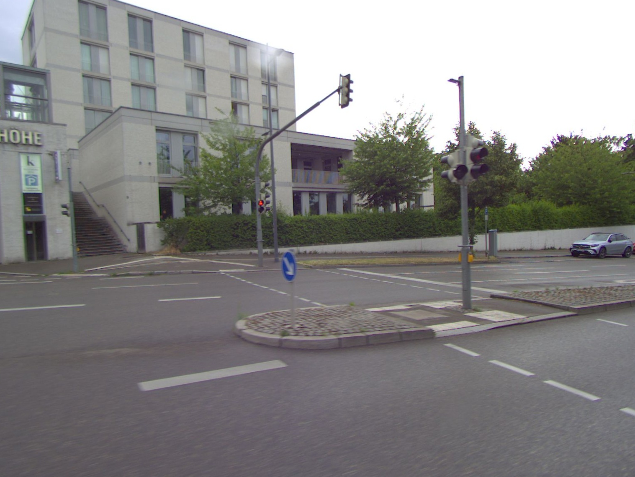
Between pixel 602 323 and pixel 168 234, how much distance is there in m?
20.1

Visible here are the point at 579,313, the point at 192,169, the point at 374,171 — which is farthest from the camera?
the point at 374,171

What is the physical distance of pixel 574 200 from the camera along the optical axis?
125 feet

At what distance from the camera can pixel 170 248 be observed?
2170cm

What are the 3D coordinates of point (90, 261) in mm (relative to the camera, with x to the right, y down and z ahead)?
(-10501, 1006, 18674)

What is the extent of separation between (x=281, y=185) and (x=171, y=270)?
18298 millimetres

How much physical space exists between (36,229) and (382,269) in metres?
20.4

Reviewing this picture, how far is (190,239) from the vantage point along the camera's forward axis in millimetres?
22432

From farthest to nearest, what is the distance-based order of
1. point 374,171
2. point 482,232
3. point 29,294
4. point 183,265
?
point 482,232 > point 374,171 > point 183,265 > point 29,294

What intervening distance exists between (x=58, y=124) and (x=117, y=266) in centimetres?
1050

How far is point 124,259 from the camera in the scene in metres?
18.7

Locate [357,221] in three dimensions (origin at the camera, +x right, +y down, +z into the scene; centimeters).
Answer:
(264, -112, 2759)

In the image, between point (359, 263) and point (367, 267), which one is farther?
point (359, 263)

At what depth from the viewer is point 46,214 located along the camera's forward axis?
2169 centimetres

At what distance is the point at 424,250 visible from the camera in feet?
88.4

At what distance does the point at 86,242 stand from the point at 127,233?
2.42 metres

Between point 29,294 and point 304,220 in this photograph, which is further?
point 304,220

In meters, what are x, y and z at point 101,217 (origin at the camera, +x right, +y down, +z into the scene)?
(-14.57, -1.37, 27.28)

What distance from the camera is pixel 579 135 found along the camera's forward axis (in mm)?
39496

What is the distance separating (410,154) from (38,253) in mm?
25363

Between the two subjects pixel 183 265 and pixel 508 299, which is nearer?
pixel 508 299

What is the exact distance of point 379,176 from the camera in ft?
98.0

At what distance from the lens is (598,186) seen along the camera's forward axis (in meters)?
37.4
